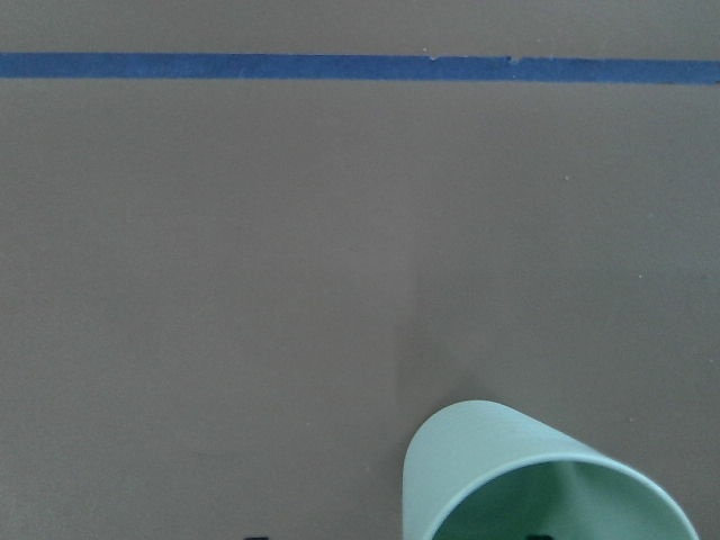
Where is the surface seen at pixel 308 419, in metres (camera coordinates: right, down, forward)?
(-0.020, 0.058, 0.207)

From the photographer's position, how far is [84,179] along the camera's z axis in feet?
0.659

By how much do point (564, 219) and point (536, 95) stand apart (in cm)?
5.1

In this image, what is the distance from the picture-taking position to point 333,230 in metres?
0.206

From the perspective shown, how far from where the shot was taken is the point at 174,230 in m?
0.203

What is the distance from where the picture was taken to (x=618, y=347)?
212mm

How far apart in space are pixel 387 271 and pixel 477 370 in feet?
0.176

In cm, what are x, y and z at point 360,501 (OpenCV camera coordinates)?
(0.0, 9.1, 20.9)

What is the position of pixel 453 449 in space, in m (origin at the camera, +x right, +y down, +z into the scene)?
(0.031, 0.059, 0.176)

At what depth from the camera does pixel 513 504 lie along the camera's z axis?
20.5 cm

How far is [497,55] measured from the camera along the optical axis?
0.678 feet

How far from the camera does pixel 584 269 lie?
0.690ft

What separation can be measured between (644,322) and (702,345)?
27 mm

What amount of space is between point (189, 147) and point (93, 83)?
0.043 m

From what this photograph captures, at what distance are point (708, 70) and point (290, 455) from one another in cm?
22.8

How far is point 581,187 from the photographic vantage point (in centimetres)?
20.9

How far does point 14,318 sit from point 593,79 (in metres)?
0.245

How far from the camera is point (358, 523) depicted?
20.9cm
